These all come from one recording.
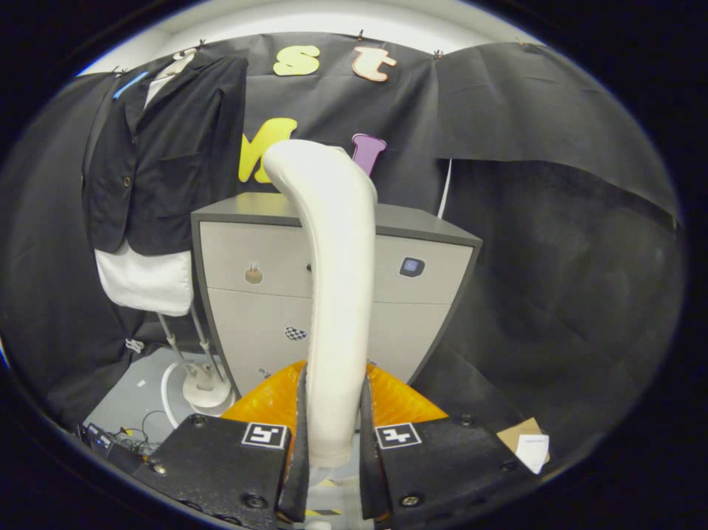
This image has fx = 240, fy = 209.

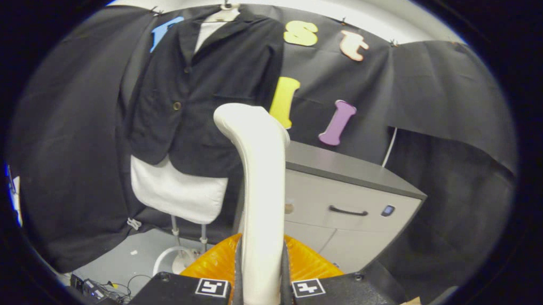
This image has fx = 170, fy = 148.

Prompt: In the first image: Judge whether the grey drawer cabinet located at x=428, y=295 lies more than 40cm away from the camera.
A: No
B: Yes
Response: B

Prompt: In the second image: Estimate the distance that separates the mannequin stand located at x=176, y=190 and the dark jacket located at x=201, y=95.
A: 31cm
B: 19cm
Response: A

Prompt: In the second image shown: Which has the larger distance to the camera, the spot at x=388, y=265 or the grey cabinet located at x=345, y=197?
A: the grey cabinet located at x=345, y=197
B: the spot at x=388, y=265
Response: B

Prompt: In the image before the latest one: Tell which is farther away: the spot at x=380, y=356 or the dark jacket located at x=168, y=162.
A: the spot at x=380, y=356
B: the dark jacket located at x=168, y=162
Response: A

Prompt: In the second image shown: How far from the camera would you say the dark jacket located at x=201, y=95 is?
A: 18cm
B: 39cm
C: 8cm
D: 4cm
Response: B

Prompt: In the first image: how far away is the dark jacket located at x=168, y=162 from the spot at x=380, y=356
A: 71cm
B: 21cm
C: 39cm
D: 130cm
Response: A

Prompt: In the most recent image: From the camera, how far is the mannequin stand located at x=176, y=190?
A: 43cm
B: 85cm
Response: A

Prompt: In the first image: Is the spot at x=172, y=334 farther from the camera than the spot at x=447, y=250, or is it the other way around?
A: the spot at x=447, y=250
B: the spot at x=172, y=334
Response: B

